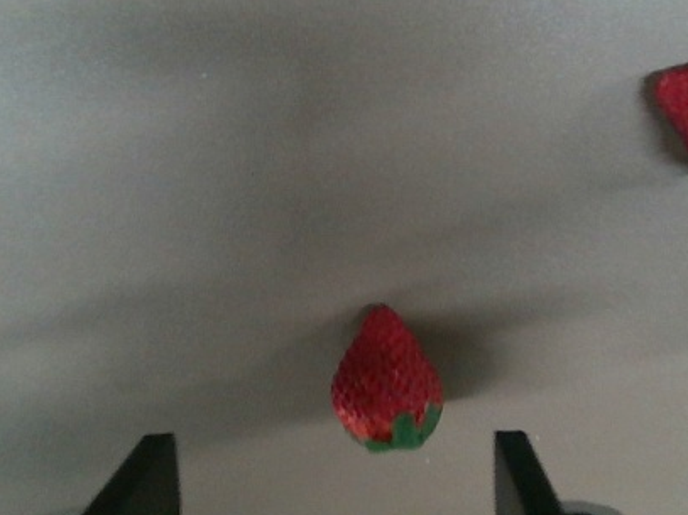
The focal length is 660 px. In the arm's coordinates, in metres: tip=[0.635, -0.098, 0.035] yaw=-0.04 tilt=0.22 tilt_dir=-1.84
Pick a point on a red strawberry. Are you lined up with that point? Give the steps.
Red strawberry: pixel (384, 390)
Going straight down, the gripper lands at: (342, 413)
Offset right in the picture ≈ 0.012 m
Offset up in the picture ≈ 0.007 m
Picture right, in the arm's axes = (cos(yaw), sin(yaw)) = (cos(-0.04), sin(-0.04)) = (0.999, -0.040)
Picture up, in the arm's axes = (-sin(yaw), cos(yaw)) = (0.040, 0.999)
Move = offset right × picture right + offset up × picture up = 0.012 × (0.999, -0.040) + 0.007 × (0.040, 0.999) = (0.012, 0.007) m
Goal = tip + move = (0.635, -0.098) + (0.012, 0.007) = (0.647, -0.091) m
Length of the move = √(0.012² + 0.007²) = 0.014 m
Lined up (within 0.02 m)? 0.014 < 0.02, so yes
